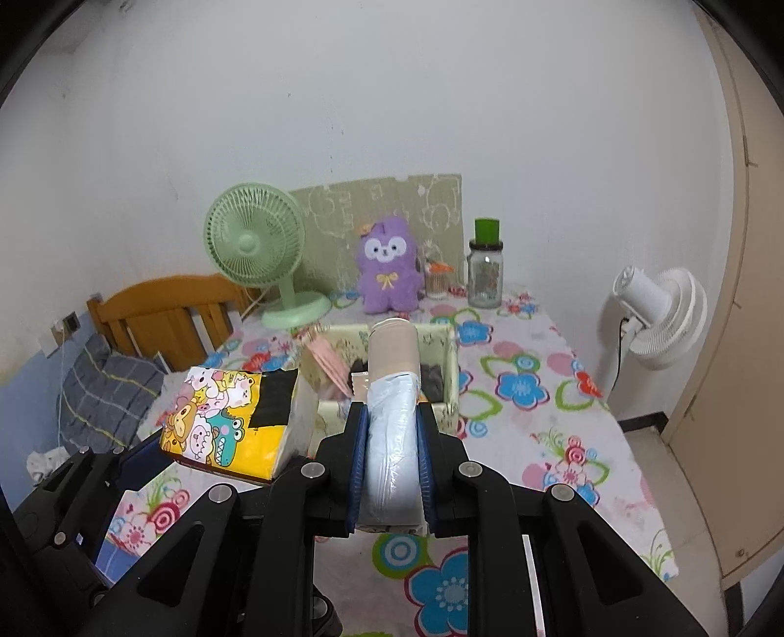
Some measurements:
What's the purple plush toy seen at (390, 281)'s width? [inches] 4.9 inches
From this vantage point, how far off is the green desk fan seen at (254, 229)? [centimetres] 48.4 centimetres
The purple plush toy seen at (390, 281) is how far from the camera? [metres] 0.618 metres
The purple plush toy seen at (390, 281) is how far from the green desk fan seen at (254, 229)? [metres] 0.293 metres
